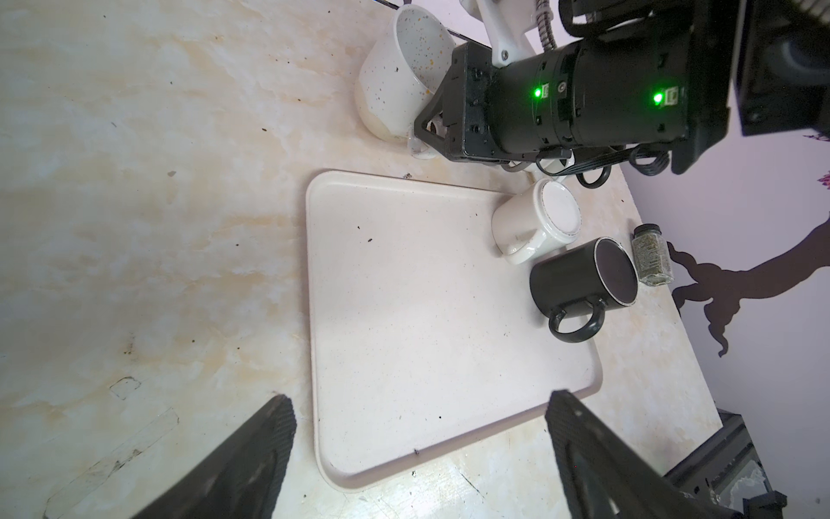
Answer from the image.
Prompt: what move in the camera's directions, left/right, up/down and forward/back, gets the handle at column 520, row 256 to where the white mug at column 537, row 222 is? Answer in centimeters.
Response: right: 1.8 cm, up: 3.7 cm, back: 0.7 cm

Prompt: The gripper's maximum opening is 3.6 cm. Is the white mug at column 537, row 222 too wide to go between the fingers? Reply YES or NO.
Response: YES

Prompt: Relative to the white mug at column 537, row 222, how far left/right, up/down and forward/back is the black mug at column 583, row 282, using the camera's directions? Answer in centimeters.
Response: right: 5.4 cm, down: 6.5 cm, back: 0.0 cm

